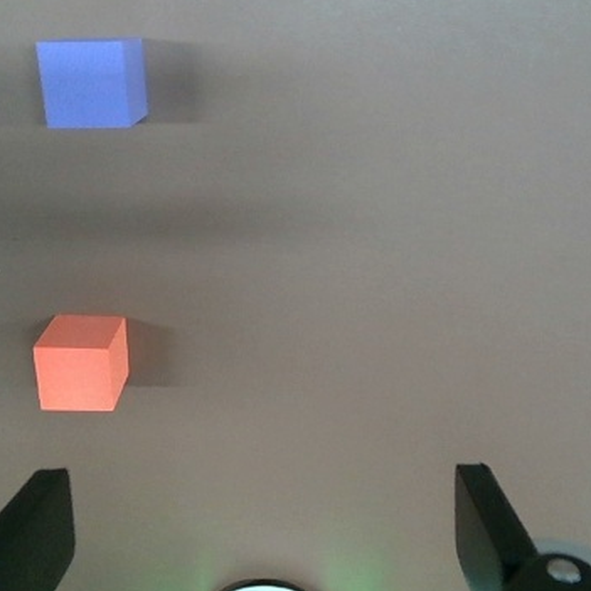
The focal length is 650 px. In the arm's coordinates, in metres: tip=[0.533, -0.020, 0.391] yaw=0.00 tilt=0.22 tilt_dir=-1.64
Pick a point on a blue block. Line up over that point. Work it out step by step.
Blue block: pixel (91, 78)
Where the gripper would land: (295, 153)
Offset right in the image ~ -0.140 m
Offset up in the image ~ 0.068 m
Image right, in the arm's axes = (cos(yaw), sin(yaw)) = (cos(0.00), sin(0.00)) = (1.000, 0.000)
Image up, in the arm's axes = (-sin(yaw), cos(yaw)) = (0.000, 1.000)
Move = offset right * image right + offset up * image up = -0.140 * (1.000, 0.000) + 0.068 * (0.000, 1.000) = (-0.140, 0.068) m
New position = tip + move = (0.533, -0.020) + (-0.140, 0.068) = (0.393, 0.048) m
Length of the move = sqrt((-0.140)**2 + 0.068**2) = 0.156 m
Already lined up (within 0.02 m)? 0.156 >= 0.02, so no
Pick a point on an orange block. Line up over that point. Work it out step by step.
Orange block: pixel (79, 354)
Where the gripper would land: (295, 153)
Offset right in the image ~ -0.177 m
Offset up in the image ~ -0.152 m
Image right, in the arm's axes = (cos(yaw), sin(yaw)) = (cos(0.00), sin(0.00)) = (1.000, 0.000)
Image up, in the arm's axes = (-sin(yaw), cos(yaw)) = (0.000, 1.000)
Move = offset right * image right + offset up * image up = -0.177 * (1.000, 0.000) + (-0.152) * (0.000, 1.000) = (-0.177, -0.152) m
New position = tip + move = (0.533, -0.020) + (-0.177, -0.152) = (0.356, -0.172) m
Length of the move = sqrt((-0.177)**2 + (-0.152)**2) = 0.233 m
Already lined up (within 0.02 m)? 0.233 >= 0.02, so no
